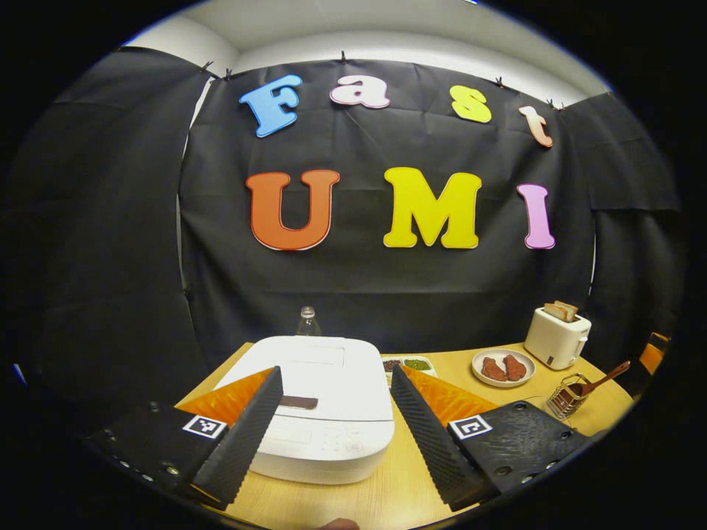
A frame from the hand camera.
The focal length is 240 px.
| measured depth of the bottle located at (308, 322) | 47 cm. |
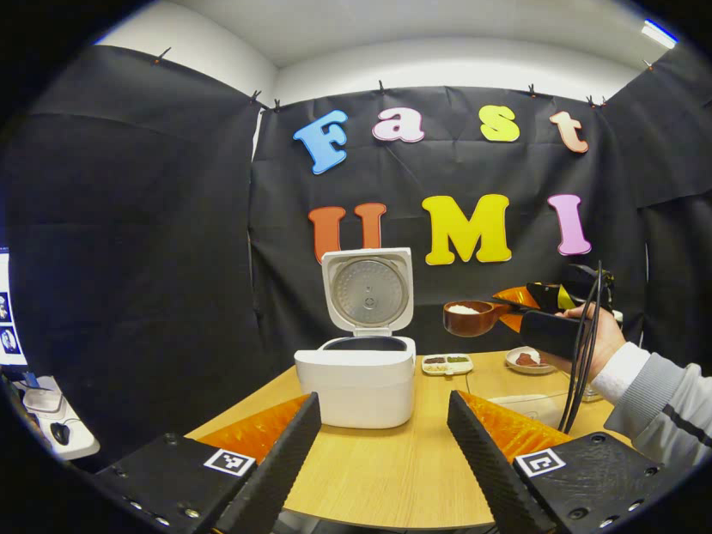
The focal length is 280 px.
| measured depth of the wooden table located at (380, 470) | 30 cm. |
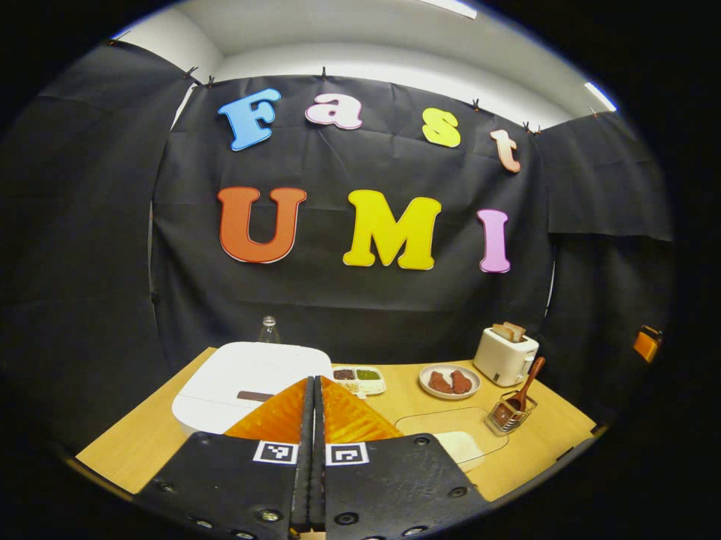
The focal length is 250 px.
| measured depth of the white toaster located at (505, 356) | 55 cm. |
